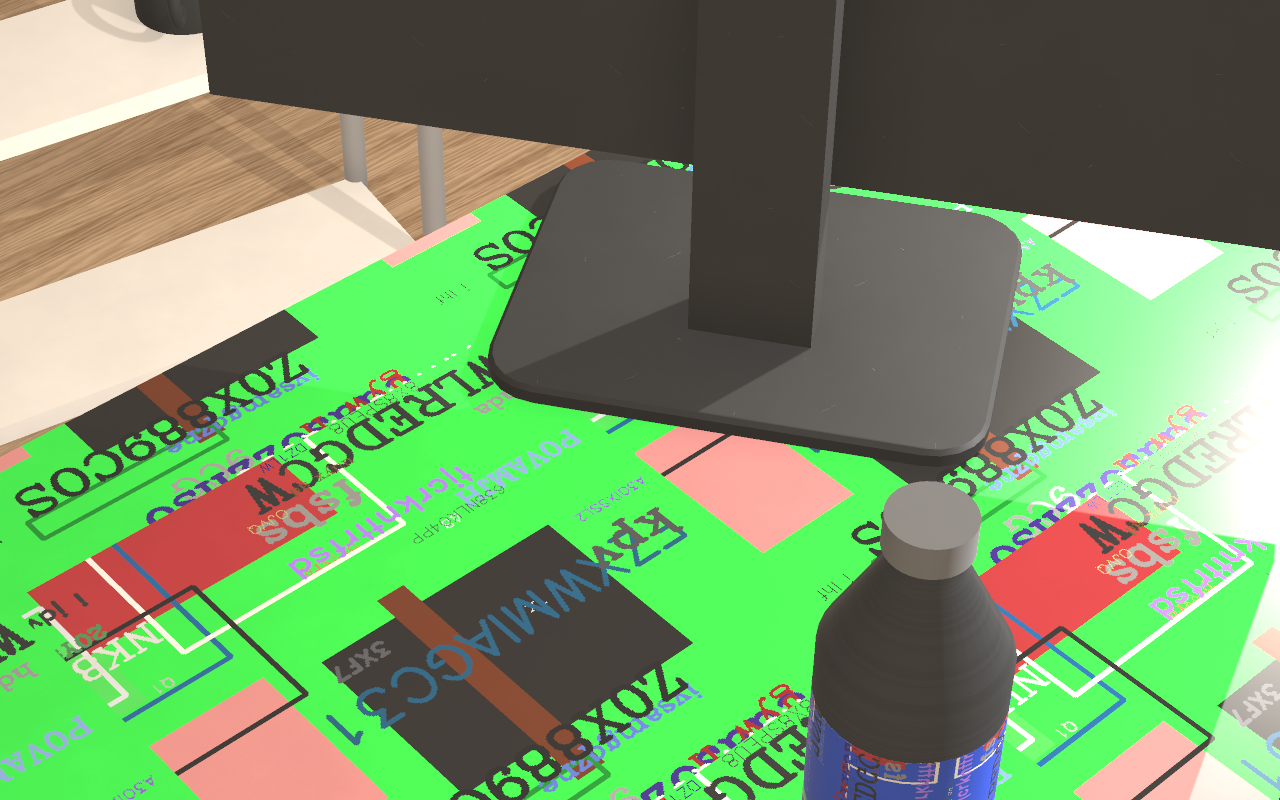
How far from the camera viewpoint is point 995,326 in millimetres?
1145

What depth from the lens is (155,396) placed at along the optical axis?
111.9 cm

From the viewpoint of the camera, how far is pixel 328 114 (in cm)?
245.0

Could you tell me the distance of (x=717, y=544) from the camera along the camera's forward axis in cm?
105.6

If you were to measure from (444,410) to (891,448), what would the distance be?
19.2 cm

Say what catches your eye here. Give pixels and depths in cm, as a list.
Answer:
- monitor [767, 165]: 107.3 cm

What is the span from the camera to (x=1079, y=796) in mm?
960

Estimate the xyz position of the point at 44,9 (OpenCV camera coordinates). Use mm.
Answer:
(-474, -311, 2062)

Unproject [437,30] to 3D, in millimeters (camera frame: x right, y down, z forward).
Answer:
(-86, -157, 1098)

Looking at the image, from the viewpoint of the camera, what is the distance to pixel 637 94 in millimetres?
1097

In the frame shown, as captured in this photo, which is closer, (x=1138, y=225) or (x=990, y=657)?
(x=990, y=657)

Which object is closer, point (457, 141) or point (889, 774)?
point (889, 774)

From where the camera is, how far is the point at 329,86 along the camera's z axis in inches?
44.54

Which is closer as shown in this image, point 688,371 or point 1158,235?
point 688,371

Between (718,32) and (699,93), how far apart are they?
32 mm

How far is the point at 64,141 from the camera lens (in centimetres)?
241.3

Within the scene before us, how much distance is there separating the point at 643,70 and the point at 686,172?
0.470ft

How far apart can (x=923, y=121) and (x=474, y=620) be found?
0.910 ft
